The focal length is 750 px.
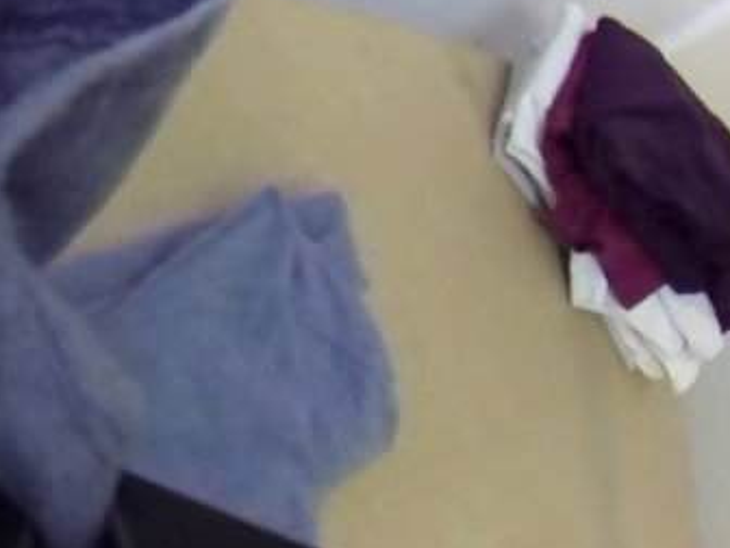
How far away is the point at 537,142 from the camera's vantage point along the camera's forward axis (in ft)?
1.973

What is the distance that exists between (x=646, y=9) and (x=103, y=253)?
87.4cm

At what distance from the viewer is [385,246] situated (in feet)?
1.597

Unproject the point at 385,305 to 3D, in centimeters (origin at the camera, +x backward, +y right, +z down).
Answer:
(-47.1, 1.3, 1.9)

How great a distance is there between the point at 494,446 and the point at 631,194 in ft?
0.703

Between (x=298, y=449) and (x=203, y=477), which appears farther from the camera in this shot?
(x=298, y=449)

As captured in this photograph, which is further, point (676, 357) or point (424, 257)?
point (676, 357)

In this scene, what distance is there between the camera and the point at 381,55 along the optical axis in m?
0.558

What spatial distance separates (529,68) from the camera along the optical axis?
2.137 feet

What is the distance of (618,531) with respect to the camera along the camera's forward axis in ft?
2.077

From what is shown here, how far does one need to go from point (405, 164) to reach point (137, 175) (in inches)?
8.76

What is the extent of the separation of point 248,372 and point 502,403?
0.250 meters

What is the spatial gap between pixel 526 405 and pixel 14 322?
1.670 feet

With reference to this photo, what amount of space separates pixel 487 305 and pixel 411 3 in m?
0.343

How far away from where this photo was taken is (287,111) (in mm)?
460

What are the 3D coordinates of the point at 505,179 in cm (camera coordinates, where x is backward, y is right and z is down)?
(-63.2, 12.3, -7.8)

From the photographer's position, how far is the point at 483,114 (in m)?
0.641

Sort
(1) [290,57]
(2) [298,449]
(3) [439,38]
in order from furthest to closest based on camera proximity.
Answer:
(3) [439,38]
(1) [290,57]
(2) [298,449]

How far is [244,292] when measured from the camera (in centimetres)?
35.8

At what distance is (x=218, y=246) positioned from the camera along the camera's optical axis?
35.6cm

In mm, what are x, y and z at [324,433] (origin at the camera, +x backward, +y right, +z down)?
(-371, -18, 79)

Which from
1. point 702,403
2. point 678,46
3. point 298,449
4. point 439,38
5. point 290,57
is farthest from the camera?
point 678,46

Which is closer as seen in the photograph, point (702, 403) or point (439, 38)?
point (439, 38)
